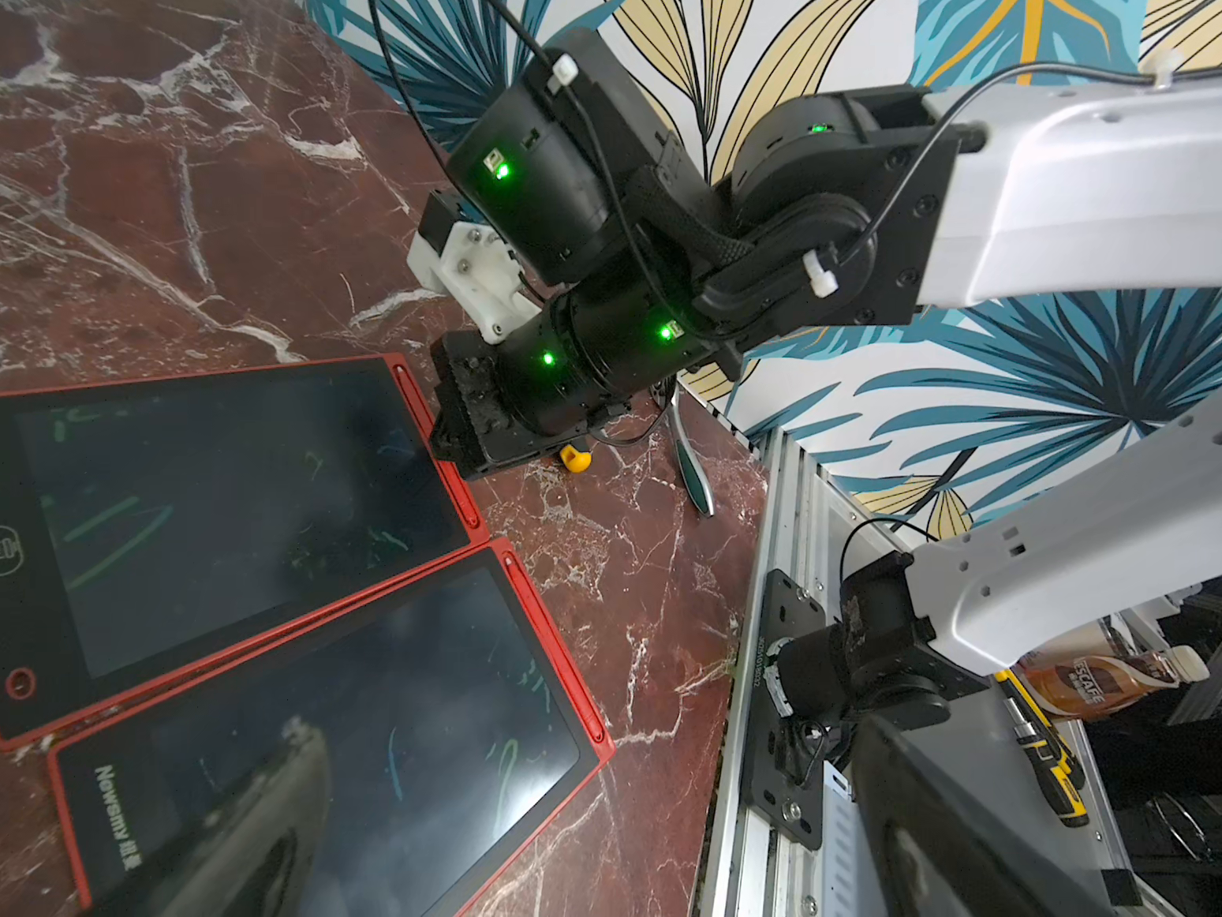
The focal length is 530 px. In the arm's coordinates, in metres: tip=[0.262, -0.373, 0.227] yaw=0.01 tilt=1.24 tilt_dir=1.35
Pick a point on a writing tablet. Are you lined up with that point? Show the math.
Writing tablet: at (157, 520)
Going straight down, the gripper lands at: (318, 844)
Offset right in the image ≈ -0.109 m
Offset up in the image ≈ 0.112 m
Image right, in the arm's axes = (cos(yaw), sin(yaw)) = (cos(0.01), sin(0.01)) = (1.000, 0.010)
Image up, in the arm's axes = (-sin(yaw), cos(yaw)) = (-0.010, 1.000)
Move = offset right · image right + offset up · image up = -0.109 · (1.000, 0.010) + 0.112 · (-0.010, 1.000) = (-0.110, 0.111) m
Goal = tip + move = (0.262, -0.373) + (-0.110, 0.111) = (0.152, -0.262) m
Distance to move = √((-0.110)² + 0.111²) = 0.156 m
Lined up (within 0.02 m)? 0.156 ≥ 0.02, so no
